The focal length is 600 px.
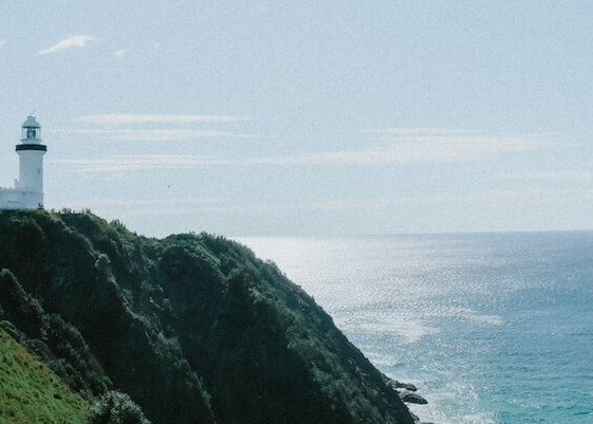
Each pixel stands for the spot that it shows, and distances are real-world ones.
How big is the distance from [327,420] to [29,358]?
25.3 metres

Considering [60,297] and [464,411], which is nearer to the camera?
[60,297]

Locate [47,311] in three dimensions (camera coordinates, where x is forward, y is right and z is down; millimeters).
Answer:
(45881, -18314, 7320)

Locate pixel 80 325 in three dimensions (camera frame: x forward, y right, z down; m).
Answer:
(47.08, -16.28, 8.57)

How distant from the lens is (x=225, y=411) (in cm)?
5082

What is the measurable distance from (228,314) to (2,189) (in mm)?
22797

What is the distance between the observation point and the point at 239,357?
54.7 meters

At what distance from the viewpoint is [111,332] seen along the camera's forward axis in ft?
157

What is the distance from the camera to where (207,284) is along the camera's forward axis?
60207 millimetres

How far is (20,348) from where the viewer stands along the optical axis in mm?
35760

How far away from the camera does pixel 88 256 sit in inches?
2017

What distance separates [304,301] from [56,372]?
129 feet

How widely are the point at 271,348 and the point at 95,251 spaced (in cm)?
1763

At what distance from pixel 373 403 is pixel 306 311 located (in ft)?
50.8

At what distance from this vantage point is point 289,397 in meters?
52.3

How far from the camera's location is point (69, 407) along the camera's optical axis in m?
31.3

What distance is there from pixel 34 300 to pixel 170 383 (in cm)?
1182

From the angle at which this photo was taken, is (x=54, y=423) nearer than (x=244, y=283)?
Yes

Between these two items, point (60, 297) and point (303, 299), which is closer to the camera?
point (60, 297)

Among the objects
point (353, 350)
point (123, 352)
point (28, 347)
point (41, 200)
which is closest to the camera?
point (28, 347)

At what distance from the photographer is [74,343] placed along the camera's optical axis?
143ft

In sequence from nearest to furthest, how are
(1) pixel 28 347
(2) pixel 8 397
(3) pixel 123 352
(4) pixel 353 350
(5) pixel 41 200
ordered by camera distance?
1. (2) pixel 8 397
2. (1) pixel 28 347
3. (3) pixel 123 352
4. (5) pixel 41 200
5. (4) pixel 353 350

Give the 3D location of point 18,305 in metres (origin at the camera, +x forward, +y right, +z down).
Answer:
(42.44, -18.84, 6.32)
